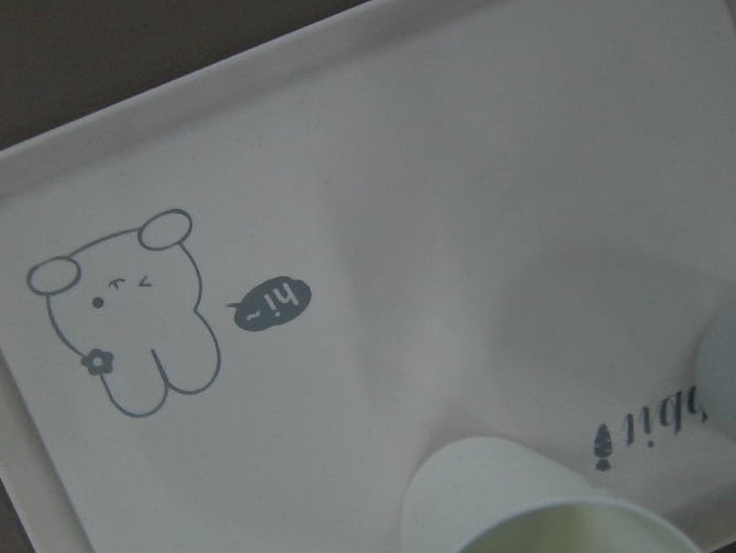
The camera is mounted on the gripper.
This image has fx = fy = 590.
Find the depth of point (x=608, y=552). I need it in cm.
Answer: 18.3 centimeters
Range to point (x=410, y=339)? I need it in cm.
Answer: 21.2 centimeters
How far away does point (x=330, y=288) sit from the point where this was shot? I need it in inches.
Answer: 8.2 inches
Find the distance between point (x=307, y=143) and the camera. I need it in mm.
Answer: 207 millimeters
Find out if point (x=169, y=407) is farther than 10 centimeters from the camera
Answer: yes
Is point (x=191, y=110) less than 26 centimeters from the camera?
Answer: yes
